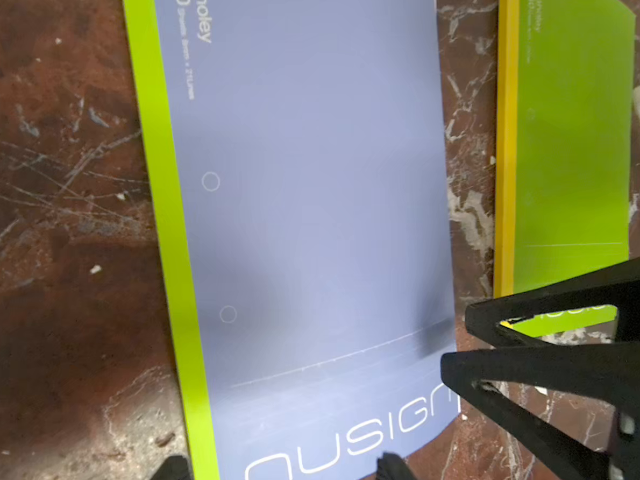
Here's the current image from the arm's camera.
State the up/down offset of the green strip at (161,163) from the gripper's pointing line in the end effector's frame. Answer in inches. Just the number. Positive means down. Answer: -2.4
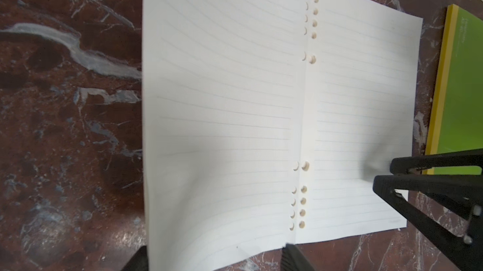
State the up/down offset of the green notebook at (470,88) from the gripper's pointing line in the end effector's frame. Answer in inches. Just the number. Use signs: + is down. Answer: -0.4
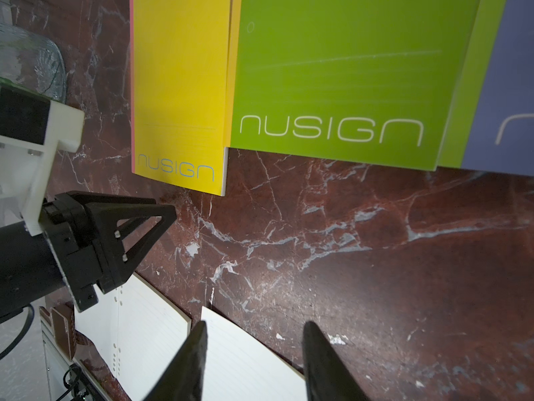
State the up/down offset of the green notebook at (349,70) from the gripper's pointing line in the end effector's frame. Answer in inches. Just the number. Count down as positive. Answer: -3.7
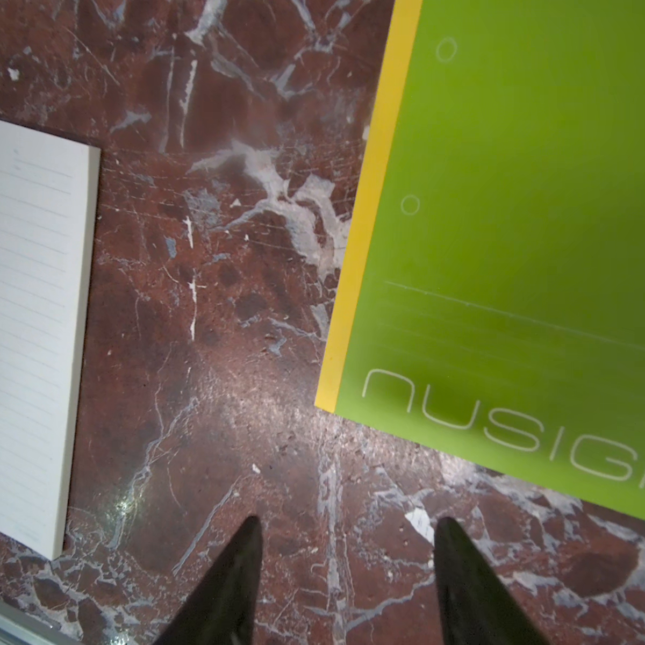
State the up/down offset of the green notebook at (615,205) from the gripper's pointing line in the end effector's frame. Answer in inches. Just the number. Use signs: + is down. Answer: -2.7
